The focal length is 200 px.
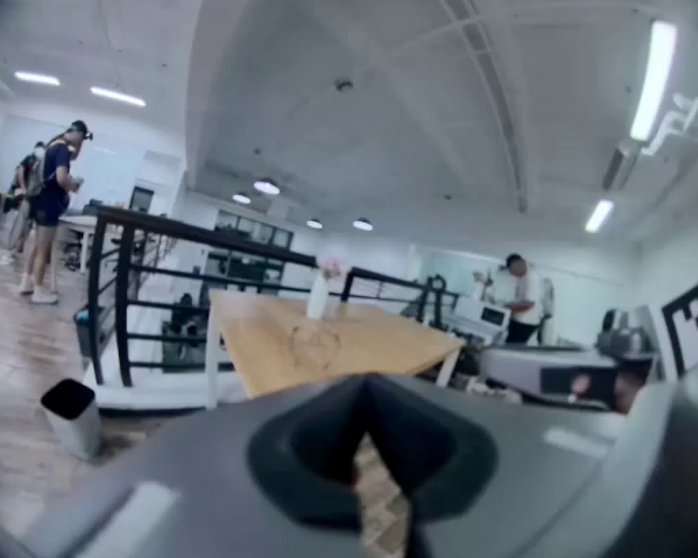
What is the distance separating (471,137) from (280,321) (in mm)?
3864

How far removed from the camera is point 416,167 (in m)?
3.829

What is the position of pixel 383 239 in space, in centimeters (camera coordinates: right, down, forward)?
(107.5, -123.0, 621.7)

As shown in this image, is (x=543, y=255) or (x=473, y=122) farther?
(x=543, y=255)

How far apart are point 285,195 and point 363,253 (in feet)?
10.151

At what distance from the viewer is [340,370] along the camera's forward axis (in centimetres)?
51.6

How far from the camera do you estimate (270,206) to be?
6.099 metres

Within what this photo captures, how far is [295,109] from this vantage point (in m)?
2.799

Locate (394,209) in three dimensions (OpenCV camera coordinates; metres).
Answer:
(1.334, -2.055, 5.742)

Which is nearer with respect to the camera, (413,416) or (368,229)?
(413,416)

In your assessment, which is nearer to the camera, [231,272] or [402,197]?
[402,197]

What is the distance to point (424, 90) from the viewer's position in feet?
6.795

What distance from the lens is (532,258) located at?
3.864 meters

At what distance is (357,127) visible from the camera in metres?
3.073

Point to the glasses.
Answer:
[314,347]

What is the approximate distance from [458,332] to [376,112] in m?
3.398

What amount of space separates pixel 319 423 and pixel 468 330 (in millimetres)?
2461

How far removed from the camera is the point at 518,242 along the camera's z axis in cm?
404.9
